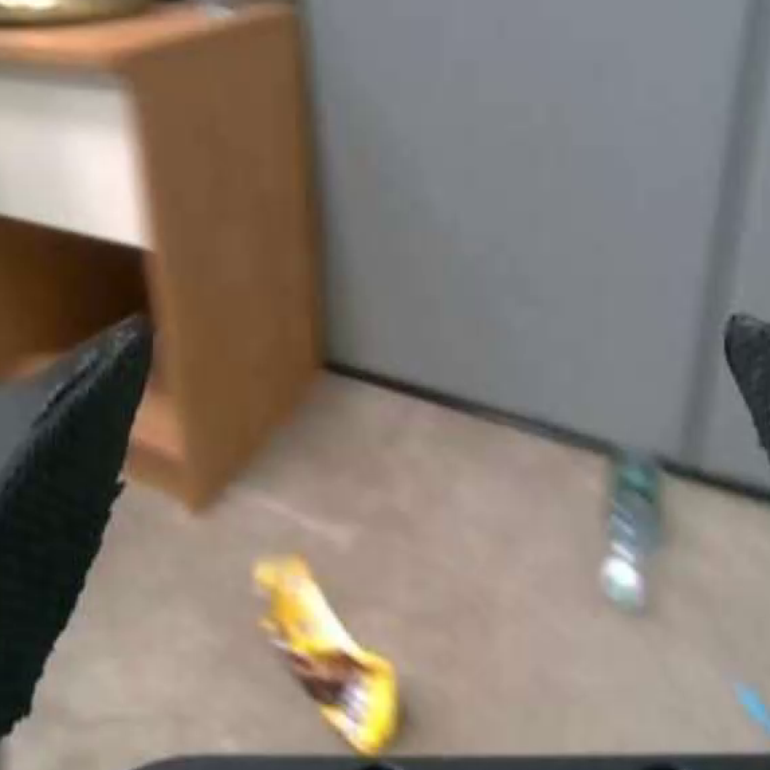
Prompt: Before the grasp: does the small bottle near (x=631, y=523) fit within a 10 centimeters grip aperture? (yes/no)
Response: Yes

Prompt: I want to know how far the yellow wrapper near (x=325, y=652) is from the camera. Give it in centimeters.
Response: 64.4 centimeters.

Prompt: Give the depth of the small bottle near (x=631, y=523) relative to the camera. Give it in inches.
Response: Its depth is about 29.6 inches.

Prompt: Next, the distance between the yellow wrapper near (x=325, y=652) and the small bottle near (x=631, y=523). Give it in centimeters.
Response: Looks like 36.6 centimeters.

